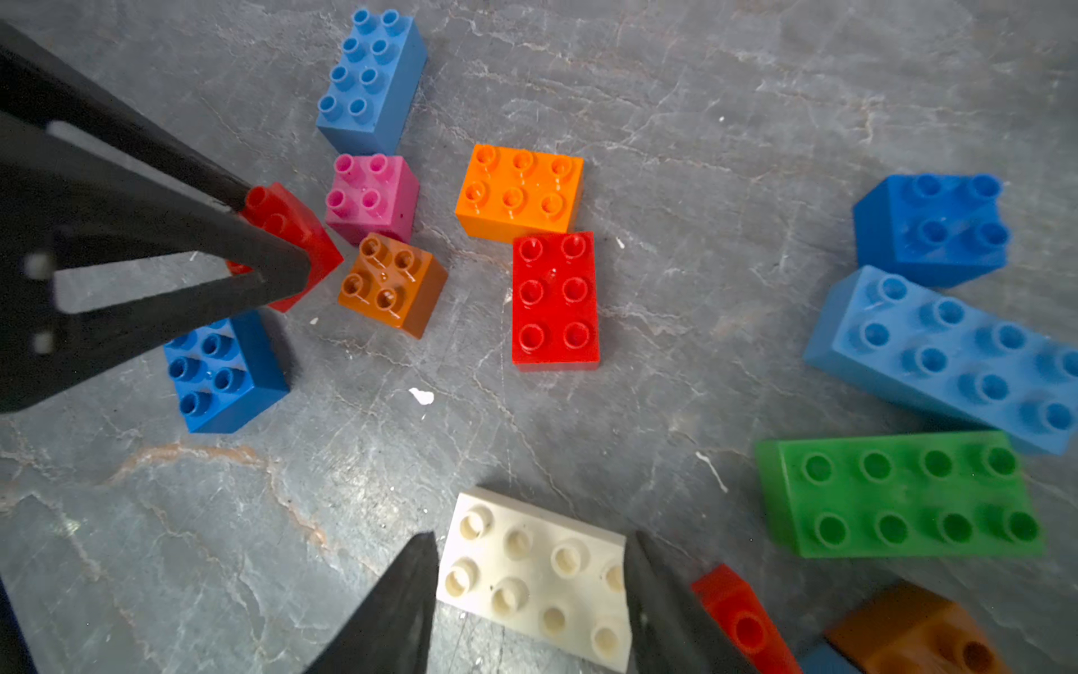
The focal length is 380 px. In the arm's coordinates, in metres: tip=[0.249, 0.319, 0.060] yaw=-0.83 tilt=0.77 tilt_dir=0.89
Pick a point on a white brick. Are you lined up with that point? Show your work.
White brick: pixel (530, 577)
Spot straight below the gripper: (544, 529)
Error right in the image ≈ -0.005 m
Error up in the image ≈ -0.013 m
Image right, in the arm's axes = (cos(yaw), sin(yaw)) = (cos(-0.83), sin(-0.83)) = (0.675, -0.738)
Image up, in the arm's axes = (-sin(yaw), cos(yaw)) = (0.738, 0.675)
Move = error right × image right + error up × image up = -0.005 × (0.675, -0.738) + (-0.013) × (0.738, 0.675) = (-0.013, -0.005) m
New position = tip + move = (0.249, 0.319) + (-0.013, -0.005) = (0.236, 0.314) m
Length of the move = √((-0.013)² + (-0.005)²) = 0.014 m
Lined up (within 0.02 m)? 0.014 < 0.02, so yes
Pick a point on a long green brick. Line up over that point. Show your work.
Long green brick: pixel (899, 497)
Spot straight below the gripper: (544, 529)
Error right in the image ≈ 0.105 m
Error up in the image ≈ 0.012 m
Image right, in the arm's axes = (cos(yaw), sin(yaw)) = (cos(-0.83), sin(-0.83)) = (0.675, -0.738)
Image up, in the arm's axes = (-sin(yaw), cos(yaw)) = (0.738, 0.675)
Move = error right × image right + error up × image up = 0.105 × (0.675, -0.738) + 0.012 × (0.738, 0.675) = (0.080, -0.069) m
New position = tip + move = (0.249, 0.319) + (0.080, -0.069) = (0.329, 0.250) m
Length of the move = √(0.080² + (-0.069)²) = 0.106 m
Lined up to begin with (within 0.02 m)? 0.106 ≥ 0.02, so no
